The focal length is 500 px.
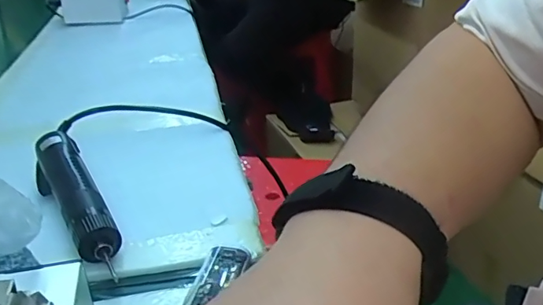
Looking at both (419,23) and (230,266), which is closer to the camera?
(230,266)

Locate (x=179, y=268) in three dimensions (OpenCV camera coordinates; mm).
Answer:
(-73, 92, 397)

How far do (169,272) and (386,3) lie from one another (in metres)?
0.999

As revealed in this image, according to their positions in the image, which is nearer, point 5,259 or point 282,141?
point 5,259

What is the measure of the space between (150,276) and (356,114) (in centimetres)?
140.5

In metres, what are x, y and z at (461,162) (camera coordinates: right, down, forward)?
(0.113, 0.006, 0.296)

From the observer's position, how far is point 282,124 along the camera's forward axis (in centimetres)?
158.1

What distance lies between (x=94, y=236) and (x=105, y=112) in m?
0.264

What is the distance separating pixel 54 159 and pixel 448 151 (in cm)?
36.0

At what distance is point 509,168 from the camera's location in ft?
0.987

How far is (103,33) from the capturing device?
1225mm

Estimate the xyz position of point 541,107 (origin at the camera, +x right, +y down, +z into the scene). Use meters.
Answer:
(0.167, -0.028, 0.308)

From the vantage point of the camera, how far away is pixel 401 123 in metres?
0.293

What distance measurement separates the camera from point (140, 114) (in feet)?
2.037

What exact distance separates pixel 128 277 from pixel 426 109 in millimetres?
255

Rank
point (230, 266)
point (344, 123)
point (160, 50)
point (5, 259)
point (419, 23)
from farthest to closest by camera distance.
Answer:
1. point (344, 123)
2. point (419, 23)
3. point (160, 50)
4. point (230, 266)
5. point (5, 259)

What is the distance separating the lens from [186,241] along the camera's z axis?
41.6 cm

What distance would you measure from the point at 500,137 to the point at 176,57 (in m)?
0.740

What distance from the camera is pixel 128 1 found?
1.323 m

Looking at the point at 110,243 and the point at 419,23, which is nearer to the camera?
the point at 110,243

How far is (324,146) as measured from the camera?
61.20 inches

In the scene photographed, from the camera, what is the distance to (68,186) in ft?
1.422

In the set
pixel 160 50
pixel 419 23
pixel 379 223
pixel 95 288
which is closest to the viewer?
pixel 379 223
